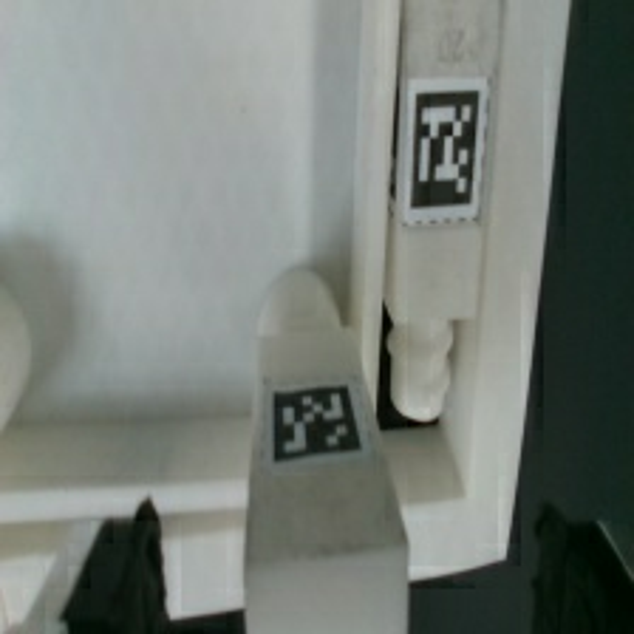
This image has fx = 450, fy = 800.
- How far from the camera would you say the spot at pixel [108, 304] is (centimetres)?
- 15.6 centimetres.
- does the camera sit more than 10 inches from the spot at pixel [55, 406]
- No.
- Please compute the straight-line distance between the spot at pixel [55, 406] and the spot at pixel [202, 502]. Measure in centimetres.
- 5.9 centimetres.
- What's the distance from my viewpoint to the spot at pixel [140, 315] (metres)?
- 0.159 metres.
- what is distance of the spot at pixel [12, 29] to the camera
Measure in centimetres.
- 13.4 centimetres.
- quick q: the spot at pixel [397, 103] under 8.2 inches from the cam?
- Yes.
